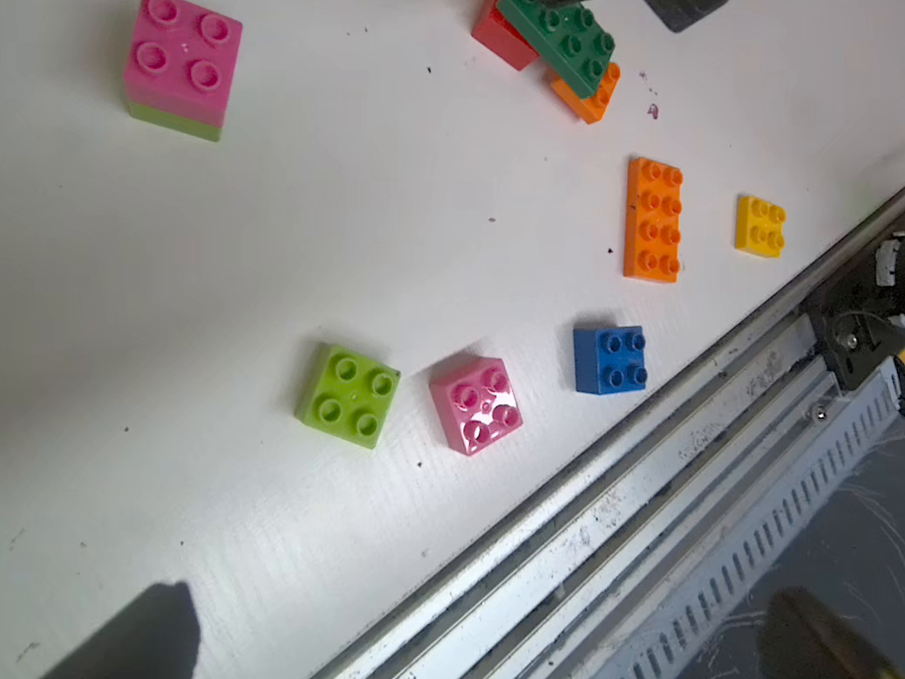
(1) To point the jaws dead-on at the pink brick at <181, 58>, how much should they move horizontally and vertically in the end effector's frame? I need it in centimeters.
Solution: It's 9.9 cm to the left and 6.3 cm up in the gripper's frame.
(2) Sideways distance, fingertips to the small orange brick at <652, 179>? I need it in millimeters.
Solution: Estimate: 100 mm to the right.
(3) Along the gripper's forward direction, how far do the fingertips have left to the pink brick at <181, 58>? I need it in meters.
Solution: 0.145 m in the pointing direction.
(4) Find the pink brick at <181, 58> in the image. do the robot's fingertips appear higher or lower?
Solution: The robot's fingertips are lower in the image.
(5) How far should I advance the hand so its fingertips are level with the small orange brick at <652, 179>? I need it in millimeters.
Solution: The small orange brick at <652, 179>: 253 mm.
